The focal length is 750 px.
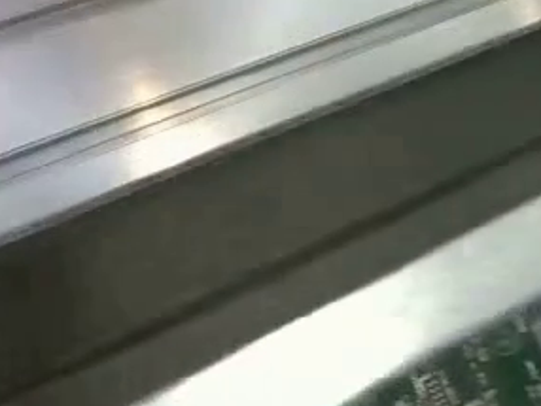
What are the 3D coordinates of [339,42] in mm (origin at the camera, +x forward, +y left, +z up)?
(265, -23, 55)

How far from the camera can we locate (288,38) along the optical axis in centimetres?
25.7

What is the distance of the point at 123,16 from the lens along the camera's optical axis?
0.235 m

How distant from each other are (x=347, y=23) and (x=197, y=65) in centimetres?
5.9

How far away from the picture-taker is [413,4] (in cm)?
28.0

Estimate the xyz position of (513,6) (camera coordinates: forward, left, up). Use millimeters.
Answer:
(299, -90, 74)

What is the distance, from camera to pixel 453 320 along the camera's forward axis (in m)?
0.056

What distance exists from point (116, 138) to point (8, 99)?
34mm

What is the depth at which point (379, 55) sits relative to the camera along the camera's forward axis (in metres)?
0.270

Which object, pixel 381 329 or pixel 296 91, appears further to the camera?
pixel 296 91

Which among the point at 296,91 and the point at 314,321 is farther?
the point at 296,91

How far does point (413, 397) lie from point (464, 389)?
1.8 cm

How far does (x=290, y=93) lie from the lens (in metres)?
0.252

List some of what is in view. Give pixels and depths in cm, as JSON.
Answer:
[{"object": "ribbed silver tabletop", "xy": [31, 27], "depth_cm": 22.3}]

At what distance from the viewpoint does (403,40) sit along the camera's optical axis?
0.904ft

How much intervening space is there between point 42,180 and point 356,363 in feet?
0.586

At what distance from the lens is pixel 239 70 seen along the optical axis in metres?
0.246

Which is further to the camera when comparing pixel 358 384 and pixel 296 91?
pixel 296 91
